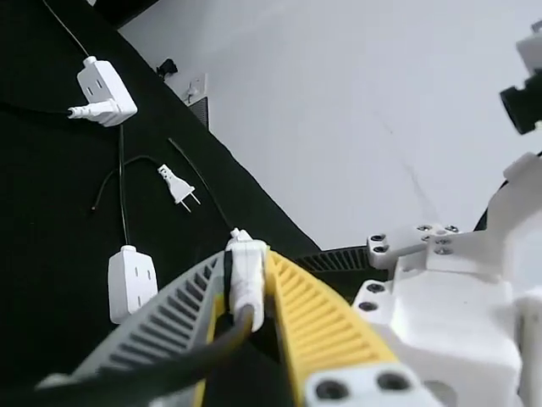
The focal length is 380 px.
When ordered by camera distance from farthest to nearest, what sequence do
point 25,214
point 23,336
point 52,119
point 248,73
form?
point 248,73, point 52,119, point 25,214, point 23,336

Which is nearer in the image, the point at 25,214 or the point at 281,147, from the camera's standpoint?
the point at 25,214

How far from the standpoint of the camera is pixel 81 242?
269 millimetres

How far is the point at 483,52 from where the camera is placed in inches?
36.11

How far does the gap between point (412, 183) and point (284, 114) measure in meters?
0.464

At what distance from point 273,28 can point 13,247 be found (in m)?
1.280

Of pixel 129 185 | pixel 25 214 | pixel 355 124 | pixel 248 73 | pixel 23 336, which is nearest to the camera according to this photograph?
pixel 23 336

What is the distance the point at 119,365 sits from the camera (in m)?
0.081

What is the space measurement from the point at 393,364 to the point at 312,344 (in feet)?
0.060

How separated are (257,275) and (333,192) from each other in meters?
0.931

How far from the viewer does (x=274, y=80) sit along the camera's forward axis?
4.158ft

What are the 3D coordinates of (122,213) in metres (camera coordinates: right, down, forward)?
(-0.114, 0.012, 0.314)

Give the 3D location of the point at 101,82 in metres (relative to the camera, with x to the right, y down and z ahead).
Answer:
(-0.134, -0.097, 0.322)

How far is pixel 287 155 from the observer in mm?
1148

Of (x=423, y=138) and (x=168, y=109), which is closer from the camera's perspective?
(x=168, y=109)

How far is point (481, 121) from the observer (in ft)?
2.858

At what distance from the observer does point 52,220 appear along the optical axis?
256 millimetres

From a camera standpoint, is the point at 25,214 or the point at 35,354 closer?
the point at 35,354

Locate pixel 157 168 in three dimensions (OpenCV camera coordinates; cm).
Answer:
(-10.4, -3.1, 38.4)

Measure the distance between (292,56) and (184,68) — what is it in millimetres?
526

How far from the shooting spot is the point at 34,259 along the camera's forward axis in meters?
0.234

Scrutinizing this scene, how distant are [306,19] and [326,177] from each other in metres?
0.570

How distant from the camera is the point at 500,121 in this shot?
2.784 feet
